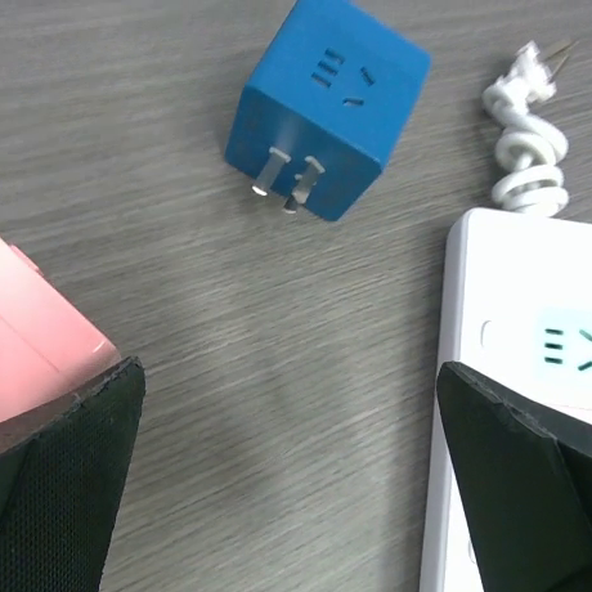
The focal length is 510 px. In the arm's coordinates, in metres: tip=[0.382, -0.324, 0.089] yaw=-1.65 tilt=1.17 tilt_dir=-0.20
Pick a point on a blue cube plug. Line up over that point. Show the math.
Blue cube plug: pixel (330, 95)
Spot straight below the gripper: (253, 397)
Gap right in the picture ≈ 0.014 m
Gap up in the picture ≈ 0.104 m
Picture right, in the arm's axes = (cos(yaw), sin(yaw)) = (cos(-1.65), sin(-1.65)) = (-0.079, -0.997)
Picture up, in the arm's axes = (-sin(yaw), cos(yaw)) = (0.997, -0.079)
Move = gap right × picture right + gap up × picture up = 0.014 × (-0.079, -0.997) + 0.104 × (0.997, -0.079) = (0.103, -0.022) m
Goal = tip + move = (0.382, -0.324) + (0.103, -0.022) = (0.485, -0.346) m
Length of the move = √(0.103² + (-0.022)²) = 0.105 m
Lined up before the move (within 0.02 m)? 0.105 ≥ 0.02, so no
